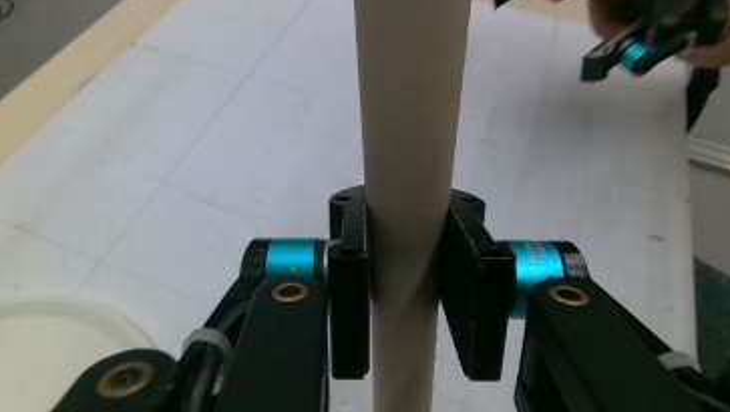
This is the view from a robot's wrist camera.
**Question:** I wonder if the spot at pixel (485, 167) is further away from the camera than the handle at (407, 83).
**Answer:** yes

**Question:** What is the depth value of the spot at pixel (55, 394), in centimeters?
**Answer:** ~23.9 cm

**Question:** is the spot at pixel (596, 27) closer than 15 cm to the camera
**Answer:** no

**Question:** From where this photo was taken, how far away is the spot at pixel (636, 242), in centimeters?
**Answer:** ~30.7 cm

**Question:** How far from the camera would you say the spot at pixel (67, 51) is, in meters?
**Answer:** ~0.441 m

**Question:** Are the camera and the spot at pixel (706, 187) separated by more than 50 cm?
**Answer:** yes

